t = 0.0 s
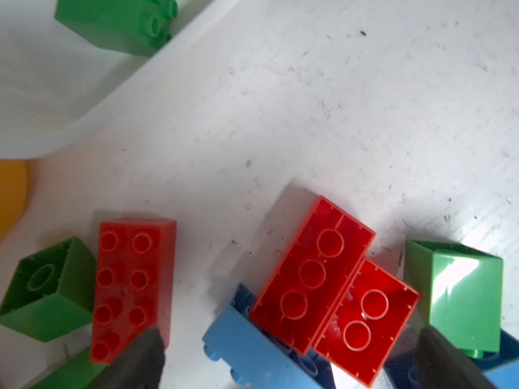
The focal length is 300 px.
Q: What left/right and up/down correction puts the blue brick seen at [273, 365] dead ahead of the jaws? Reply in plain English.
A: Needs 0.5 cm to the left and 4.5 cm down to point at the blue brick seen at [273, 365].
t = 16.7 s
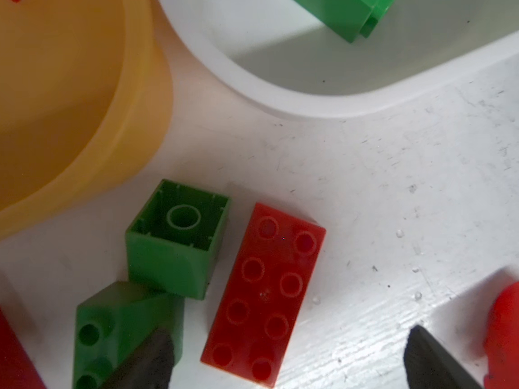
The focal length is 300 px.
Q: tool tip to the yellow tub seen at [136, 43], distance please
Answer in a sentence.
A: That's about 9.0 cm.
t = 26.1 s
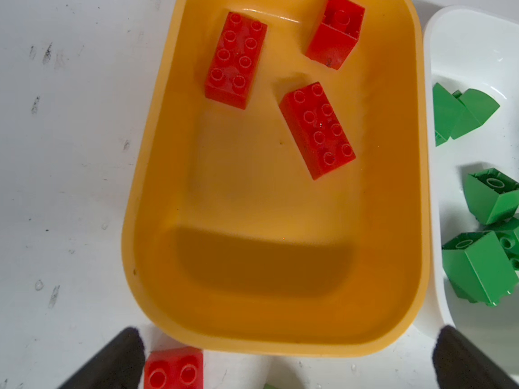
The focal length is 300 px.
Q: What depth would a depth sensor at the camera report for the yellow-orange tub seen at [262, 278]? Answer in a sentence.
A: It's about 21.0 cm away.
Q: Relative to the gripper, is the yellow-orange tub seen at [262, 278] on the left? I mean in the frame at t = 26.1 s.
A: yes
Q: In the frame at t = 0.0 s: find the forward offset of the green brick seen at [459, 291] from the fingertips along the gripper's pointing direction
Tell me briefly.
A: 3.5 cm ahead.
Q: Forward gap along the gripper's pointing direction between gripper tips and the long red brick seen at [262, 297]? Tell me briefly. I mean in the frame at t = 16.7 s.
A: About 2.6 cm, forward only.
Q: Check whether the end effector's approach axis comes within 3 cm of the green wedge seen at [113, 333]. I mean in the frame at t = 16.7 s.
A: no
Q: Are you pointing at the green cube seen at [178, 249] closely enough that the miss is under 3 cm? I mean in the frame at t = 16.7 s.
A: no
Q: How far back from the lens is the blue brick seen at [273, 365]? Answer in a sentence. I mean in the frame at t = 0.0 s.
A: The camera is 13.3 cm from the blue brick seen at [273, 365].
